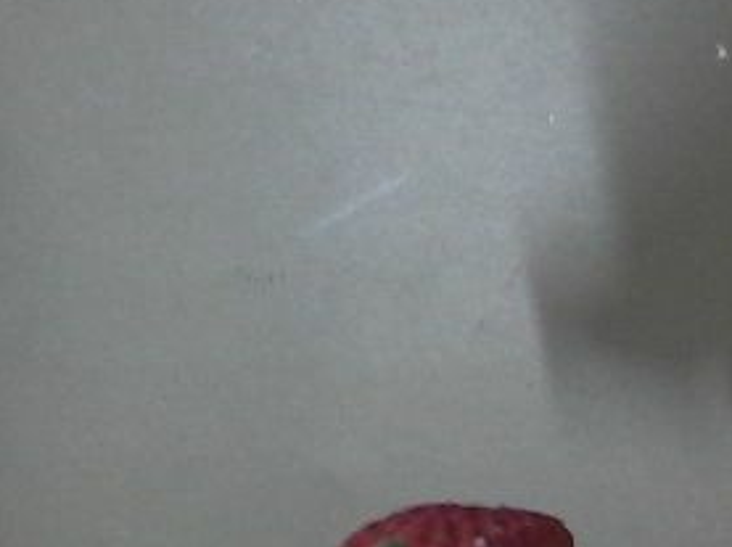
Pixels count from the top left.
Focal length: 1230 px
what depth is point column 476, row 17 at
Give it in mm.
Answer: Approximately 176 millimetres
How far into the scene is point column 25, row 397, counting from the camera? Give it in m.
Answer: Approximately 0.235 metres
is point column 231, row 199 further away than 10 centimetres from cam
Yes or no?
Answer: Yes
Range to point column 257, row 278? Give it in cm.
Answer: Approximately 20.6 centimetres
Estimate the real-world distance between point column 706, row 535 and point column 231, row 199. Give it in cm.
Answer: Approximately 9.3 centimetres
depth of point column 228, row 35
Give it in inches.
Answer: Approximately 7.5 inches
